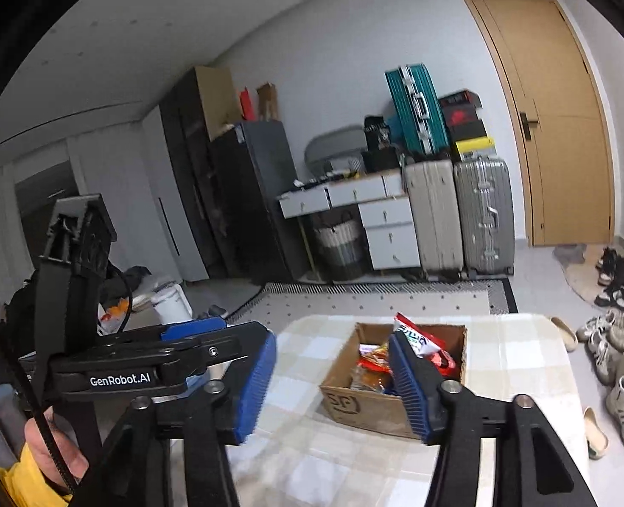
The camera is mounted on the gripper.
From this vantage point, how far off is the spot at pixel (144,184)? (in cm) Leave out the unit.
287.3
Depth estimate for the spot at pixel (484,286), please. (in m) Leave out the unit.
1.358
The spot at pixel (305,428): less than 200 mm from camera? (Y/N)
N.
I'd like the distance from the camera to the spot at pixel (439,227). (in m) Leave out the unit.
1.481
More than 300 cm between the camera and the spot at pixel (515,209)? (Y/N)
N.
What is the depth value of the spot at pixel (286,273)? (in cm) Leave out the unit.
221.4
